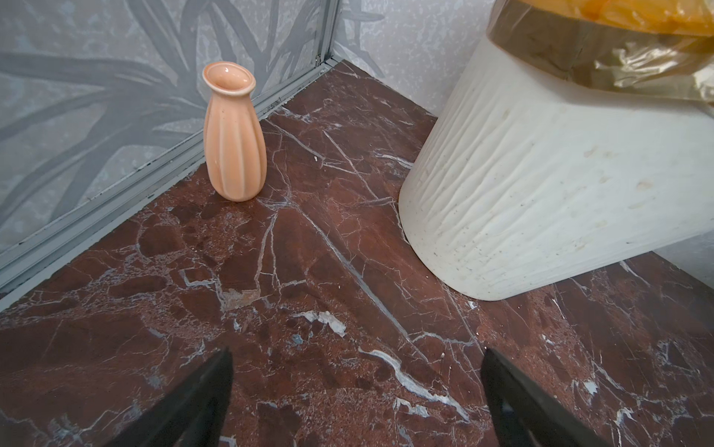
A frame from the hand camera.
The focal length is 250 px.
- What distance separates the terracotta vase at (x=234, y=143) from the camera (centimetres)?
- 22.5 cm
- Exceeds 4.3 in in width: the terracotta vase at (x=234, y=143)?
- no
